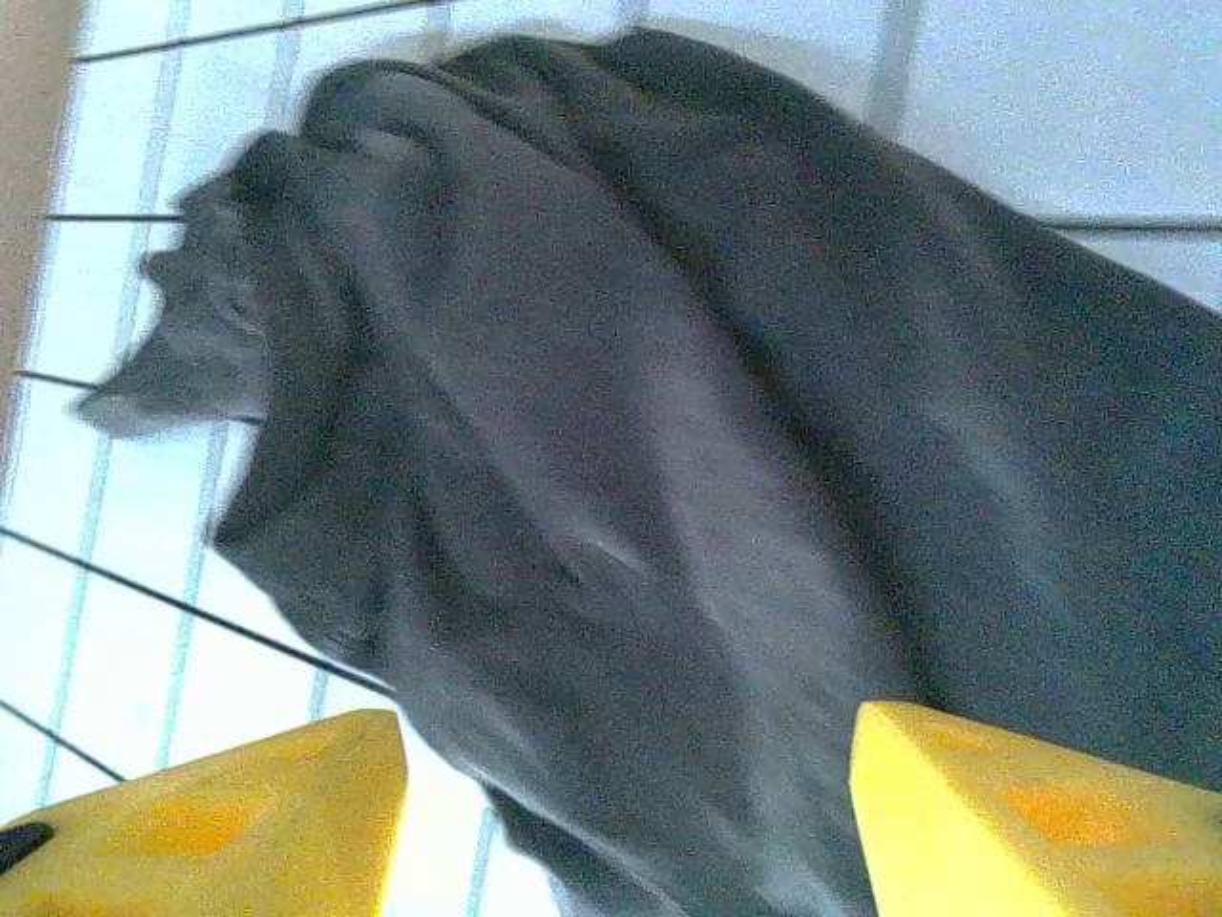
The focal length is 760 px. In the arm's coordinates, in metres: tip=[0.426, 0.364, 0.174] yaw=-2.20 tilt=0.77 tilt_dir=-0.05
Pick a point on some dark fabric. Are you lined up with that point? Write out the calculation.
Dark fabric: pixel (694, 430)
Going straight down, the gripper lands at: (845, 655)
Error right in the image ≈ -0.038 m
Error up in the image ≈ 0.065 m
Image right, in the arm's axes = (cos(yaw), sin(yaw)) = (cos(-2.20), sin(-2.20)) = (-0.589, -0.808)
Image up, in the arm's axes = (-sin(yaw), cos(yaw)) = (0.808, -0.589)
Move = error right × image right + error up × image up = -0.038 × (-0.589, -0.808) + 0.065 × (0.808, -0.589) = (0.075, -0.008) m
New position = tip + move = (0.426, 0.364) + (0.075, -0.008) = (0.501, 0.356) m
Length of the move = √(0.075² + (-0.008)²) = 0.075 m
Lined up (within 0.02 m)? 0.075 ≥ 0.02, so no
